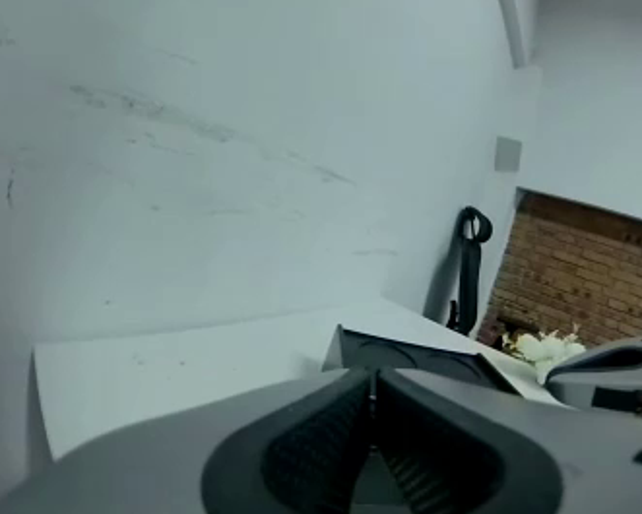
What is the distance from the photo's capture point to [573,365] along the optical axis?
0.631ft

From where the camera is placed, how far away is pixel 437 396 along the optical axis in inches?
3.19

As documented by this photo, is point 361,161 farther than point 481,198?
No

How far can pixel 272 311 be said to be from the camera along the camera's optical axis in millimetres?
571

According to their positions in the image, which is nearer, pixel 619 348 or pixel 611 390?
pixel 611 390

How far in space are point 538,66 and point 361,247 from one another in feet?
6.016

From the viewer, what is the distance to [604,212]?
51.06 inches

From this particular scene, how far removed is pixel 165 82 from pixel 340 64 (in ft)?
1.032

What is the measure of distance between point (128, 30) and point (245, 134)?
0.203m

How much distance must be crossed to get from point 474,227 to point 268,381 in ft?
4.119

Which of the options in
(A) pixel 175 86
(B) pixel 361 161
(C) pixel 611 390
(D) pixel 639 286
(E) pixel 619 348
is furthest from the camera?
(D) pixel 639 286

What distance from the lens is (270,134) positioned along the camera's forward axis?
0.433m

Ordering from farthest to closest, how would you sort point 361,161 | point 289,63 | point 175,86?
point 361,161, point 289,63, point 175,86

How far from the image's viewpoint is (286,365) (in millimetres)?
434

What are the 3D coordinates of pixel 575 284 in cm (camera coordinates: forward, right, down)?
(142.8, 157.0, 21.3)

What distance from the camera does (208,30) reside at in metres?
0.303

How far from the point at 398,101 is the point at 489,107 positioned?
91.3 cm

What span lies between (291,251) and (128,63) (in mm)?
390

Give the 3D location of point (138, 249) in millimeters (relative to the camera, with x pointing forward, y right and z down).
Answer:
(356, -233, -6)

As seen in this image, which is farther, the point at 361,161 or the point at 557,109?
the point at 557,109

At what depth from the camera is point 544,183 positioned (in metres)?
1.406

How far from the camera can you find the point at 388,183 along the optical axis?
72.7 cm

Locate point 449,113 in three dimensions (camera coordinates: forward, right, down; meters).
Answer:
(0.855, 0.425, -0.488)
